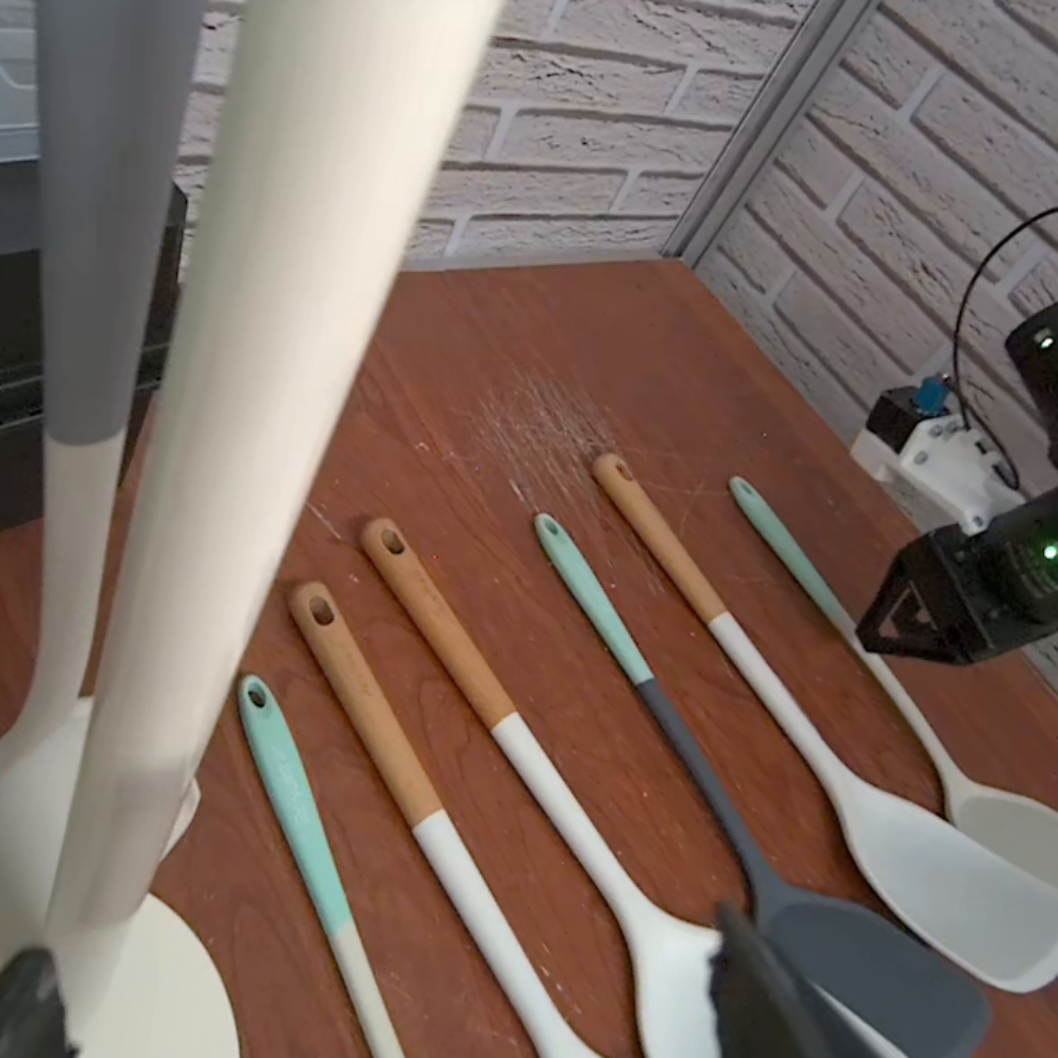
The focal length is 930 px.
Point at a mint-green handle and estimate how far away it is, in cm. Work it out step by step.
Pixel: (547, 527)
Edges: (537, 515), (647, 680)
Size in pixels = sqrt((647 - 537)^2 + (680 - 515)^2) = 198 px
Actual size ≈ 10.9 cm
Distance from the camera = focal length * actual size / size in pixels = 930 * 10.9 / 198 = 51.2 cm
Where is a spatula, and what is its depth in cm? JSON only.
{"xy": [963, 896], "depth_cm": 48.4}
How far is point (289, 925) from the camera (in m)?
0.380
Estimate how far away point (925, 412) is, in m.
0.567
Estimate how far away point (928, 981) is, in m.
0.438
